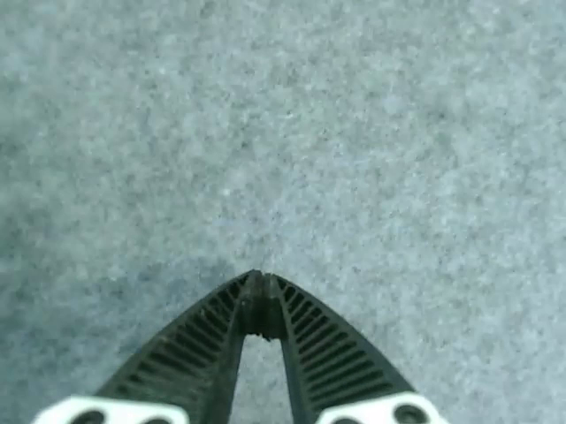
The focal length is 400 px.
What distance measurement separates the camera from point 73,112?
14.1 cm

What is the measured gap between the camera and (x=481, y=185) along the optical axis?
151mm

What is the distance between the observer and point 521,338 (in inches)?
5.73

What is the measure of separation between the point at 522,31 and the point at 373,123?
0.073 metres

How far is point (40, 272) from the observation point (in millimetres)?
134

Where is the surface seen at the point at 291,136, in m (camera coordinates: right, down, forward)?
(-0.001, -0.028, 0.147)

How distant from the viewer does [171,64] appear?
0.146 metres

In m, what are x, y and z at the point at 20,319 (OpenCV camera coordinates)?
(-0.090, 0.035, 0.132)

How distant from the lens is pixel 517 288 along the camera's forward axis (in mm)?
147

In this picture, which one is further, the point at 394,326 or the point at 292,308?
the point at 394,326

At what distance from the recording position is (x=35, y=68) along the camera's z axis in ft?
0.464

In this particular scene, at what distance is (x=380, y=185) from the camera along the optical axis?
148 millimetres

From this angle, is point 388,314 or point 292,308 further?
point 388,314

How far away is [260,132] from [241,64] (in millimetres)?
27

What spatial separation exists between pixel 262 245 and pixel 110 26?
97mm

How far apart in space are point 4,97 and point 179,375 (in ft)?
0.398

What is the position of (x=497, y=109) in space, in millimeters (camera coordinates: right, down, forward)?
(79, -40, 154)

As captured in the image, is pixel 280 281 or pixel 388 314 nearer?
pixel 280 281

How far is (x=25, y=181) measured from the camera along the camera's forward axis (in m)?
0.137

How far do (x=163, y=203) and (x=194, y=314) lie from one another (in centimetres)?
5.3
